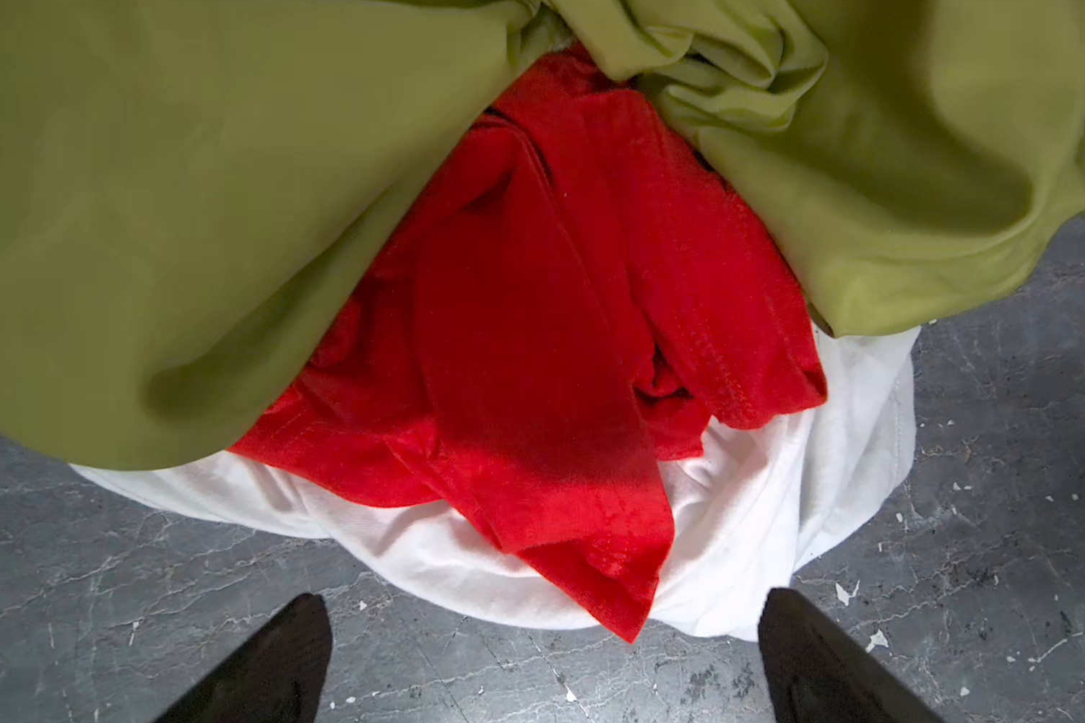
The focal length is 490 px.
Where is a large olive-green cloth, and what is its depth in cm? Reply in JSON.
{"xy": [155, 128], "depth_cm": 11.6}
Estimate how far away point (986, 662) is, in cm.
22.0
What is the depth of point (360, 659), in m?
0.198
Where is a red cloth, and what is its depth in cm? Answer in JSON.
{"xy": [574, 309], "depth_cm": 13.5}
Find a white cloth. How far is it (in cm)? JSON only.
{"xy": [776, 492], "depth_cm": 17.1}
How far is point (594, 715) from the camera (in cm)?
20.4
